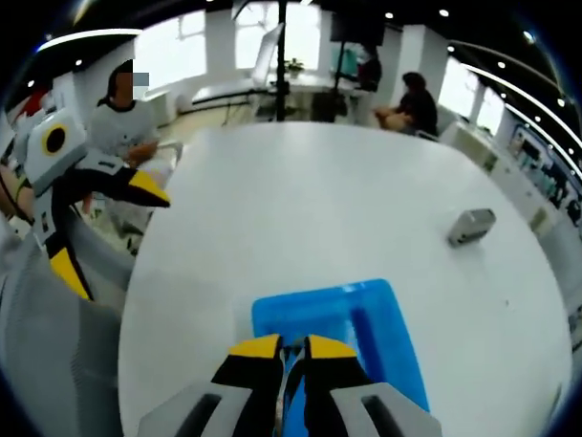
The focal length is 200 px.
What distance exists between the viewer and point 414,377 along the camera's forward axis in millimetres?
101

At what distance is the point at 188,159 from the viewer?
1.384 ft

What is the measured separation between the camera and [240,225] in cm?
27.8

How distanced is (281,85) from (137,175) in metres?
0.721

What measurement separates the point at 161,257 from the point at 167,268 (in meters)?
0.023

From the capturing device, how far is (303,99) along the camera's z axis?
7.256 feet

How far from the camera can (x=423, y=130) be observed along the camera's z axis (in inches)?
58.34

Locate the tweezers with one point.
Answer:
(287, 376)

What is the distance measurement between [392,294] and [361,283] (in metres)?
0.031

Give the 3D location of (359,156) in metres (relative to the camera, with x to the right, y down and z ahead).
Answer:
(0.166, -0.154, 0.457)

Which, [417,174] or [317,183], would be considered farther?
[417,174]

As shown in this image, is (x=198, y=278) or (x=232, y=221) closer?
(x=198, y=278)

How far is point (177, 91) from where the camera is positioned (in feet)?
9.284

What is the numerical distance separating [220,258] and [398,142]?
650 millimetres

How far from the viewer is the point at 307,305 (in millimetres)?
160

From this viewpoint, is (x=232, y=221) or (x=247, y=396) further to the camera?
(x=232, y=221)

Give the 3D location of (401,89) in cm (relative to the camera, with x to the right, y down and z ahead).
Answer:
(200.1, -242.6, 273.7)

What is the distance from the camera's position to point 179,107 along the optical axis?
10.064ft
